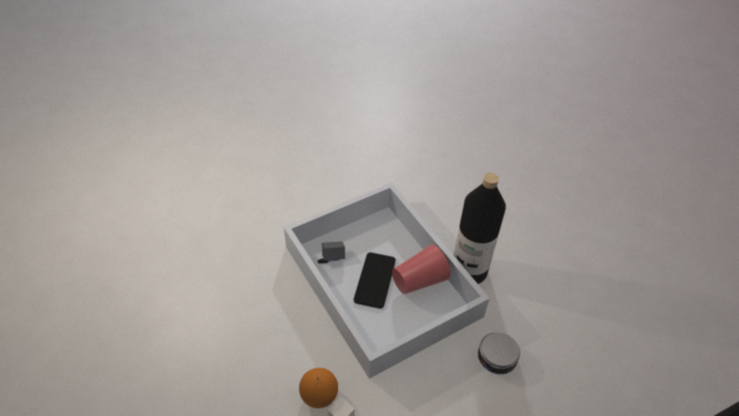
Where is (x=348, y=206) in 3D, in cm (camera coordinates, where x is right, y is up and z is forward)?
(-5.1, 0.3, 151.8)

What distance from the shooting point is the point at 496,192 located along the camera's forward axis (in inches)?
49.89

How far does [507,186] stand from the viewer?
167.4 centimetres

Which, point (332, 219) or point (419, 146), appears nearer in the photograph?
point (332, 219)

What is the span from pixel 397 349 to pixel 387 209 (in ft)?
1.452

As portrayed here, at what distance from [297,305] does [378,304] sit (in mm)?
183

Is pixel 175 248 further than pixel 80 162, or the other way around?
pixel 80 162

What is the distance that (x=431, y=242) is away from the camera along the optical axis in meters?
1.460

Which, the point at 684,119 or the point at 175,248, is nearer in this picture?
the point at 175,248

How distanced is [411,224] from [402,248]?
0.202ft

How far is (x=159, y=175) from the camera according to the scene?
1.671 m

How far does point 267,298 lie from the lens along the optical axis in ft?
4.649

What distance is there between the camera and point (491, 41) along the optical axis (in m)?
2.138

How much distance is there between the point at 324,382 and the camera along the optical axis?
120.7 cm

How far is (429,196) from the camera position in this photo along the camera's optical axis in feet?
5.384

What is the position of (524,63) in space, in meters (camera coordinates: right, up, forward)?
(0.512, 0.479, 2.057)

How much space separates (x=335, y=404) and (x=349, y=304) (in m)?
0.258
